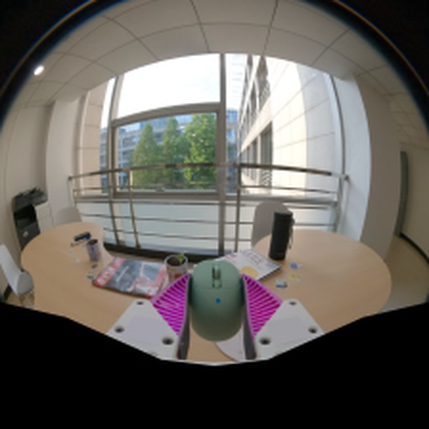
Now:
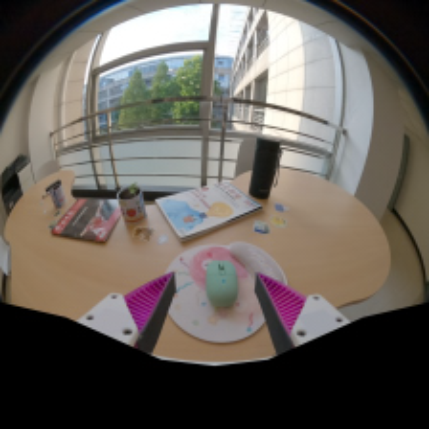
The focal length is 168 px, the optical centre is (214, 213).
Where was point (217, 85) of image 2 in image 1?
[230, 150]
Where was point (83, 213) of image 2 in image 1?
[125, 271]
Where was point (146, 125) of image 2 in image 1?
[166, 188]
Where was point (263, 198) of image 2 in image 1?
[280, 259]
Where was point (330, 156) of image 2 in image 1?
[336, 204]
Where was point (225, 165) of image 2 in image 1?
[241, 228]
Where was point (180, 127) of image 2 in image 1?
[198, 192]
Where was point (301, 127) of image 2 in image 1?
[307, 183]
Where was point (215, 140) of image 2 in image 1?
[231, 205]
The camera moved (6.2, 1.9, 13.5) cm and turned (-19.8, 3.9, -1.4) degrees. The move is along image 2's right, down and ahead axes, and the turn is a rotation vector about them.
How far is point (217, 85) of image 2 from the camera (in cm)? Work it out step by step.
Match in image 1: (230, 150)
Lens distortion: too large to triangulate
Depth by eye ≈ 130.9 cm
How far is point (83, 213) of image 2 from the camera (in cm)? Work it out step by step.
Match in image 1: (125, 271)
Lens distortion: too large to triangulate
Depth by eye ≈ 44.4 cm
